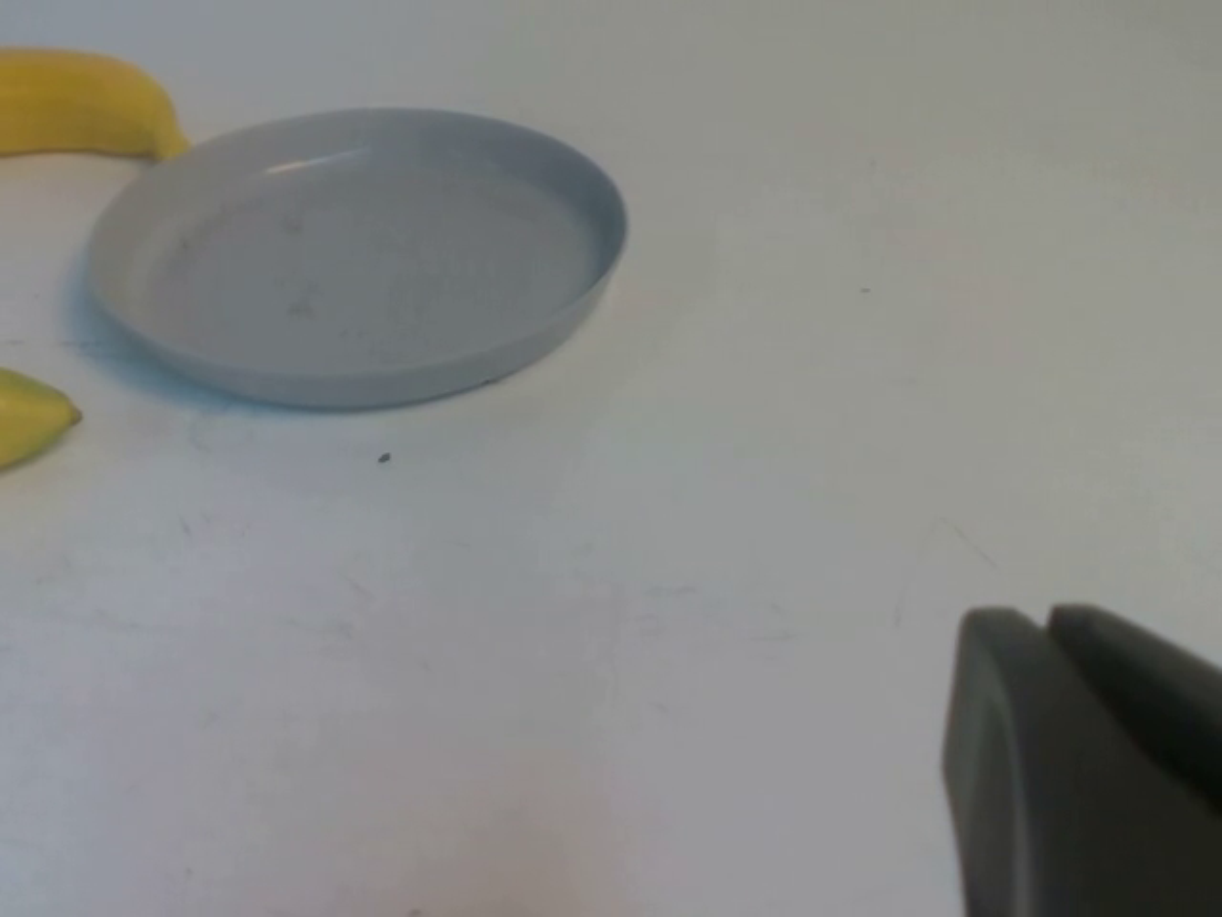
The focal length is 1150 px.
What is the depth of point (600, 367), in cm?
39.8
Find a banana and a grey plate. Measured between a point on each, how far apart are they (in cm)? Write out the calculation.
Banana: at (65, 100), depth ≈ 48.5 cm
Grey plate: at (379, 256), depth ≈ 44.5 cm
Difference in the image plane ≈ 15.5 cm
Depth difference = 48.5 − 44.5 = 4.0 cm
Straight-line distance = √(difference in the image plane² + depth difference²) = √(15.5² + 4.0²) = 16.0 cm
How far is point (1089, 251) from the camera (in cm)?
46.3
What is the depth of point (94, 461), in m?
0.358
